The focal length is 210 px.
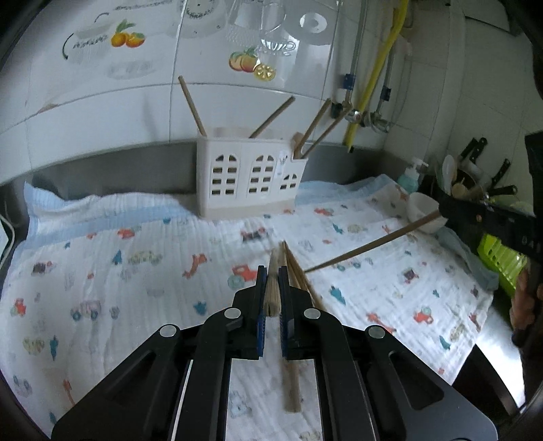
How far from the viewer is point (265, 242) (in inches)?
12.54

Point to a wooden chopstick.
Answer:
[272,292]

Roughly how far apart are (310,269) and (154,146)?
328mm

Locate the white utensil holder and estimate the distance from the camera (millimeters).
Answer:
(249, 180), 328 millimeters

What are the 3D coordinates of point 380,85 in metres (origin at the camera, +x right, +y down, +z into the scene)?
(0.296, -0.369, 0.434)

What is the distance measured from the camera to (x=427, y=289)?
27.5 centimetres

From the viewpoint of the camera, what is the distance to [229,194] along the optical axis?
32.9 centimetres

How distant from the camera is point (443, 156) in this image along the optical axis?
0.486 meters

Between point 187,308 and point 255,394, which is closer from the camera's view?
point 255,394

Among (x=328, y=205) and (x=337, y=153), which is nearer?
(x=328, y=205)

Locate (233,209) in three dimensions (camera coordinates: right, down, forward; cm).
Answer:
(-6.7, -1.7, 34.8)

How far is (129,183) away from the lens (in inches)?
12.45

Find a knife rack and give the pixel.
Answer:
[475,183]

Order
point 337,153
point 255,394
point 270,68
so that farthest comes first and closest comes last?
point 337,153 → point 270,68 → point 255,394

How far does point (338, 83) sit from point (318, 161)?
0.689ft

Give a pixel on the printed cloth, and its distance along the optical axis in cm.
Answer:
(136, 271), 22.4 cm

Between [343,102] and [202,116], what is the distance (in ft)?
1.058

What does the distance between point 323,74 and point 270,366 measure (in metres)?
0.539

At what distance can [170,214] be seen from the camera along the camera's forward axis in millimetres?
331

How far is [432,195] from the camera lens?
1.614ft

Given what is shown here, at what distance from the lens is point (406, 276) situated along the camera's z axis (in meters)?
0.299
